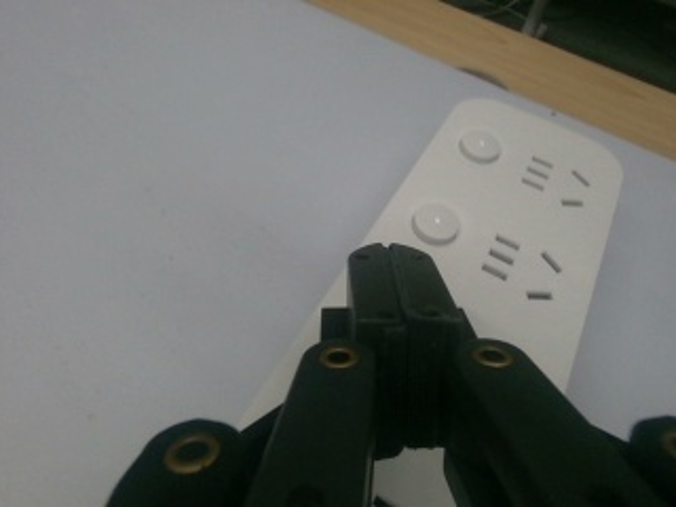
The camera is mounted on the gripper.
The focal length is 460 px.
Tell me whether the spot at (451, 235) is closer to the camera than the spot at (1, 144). Yes
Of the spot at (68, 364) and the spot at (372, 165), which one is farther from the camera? The spot at (372, 165).
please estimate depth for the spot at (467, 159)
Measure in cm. It's about 15.7 centimetres away.
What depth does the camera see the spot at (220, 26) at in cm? Maybe 24.0 centimetres.
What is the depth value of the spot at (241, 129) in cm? I'd estimate 19.9 centimetres.
